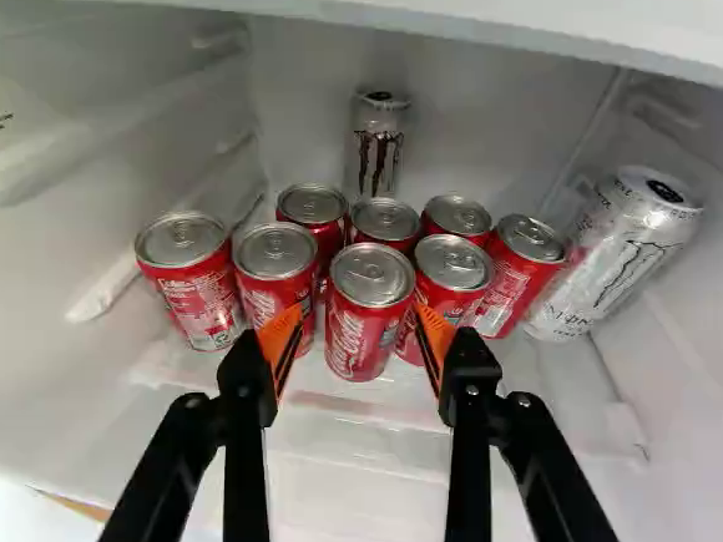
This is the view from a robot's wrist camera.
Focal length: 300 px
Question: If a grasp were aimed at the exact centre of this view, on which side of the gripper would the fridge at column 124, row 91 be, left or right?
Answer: left

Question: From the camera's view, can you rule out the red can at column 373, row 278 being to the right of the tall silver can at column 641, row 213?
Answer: yes

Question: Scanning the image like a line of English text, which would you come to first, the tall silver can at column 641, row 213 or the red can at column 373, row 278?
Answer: the red can

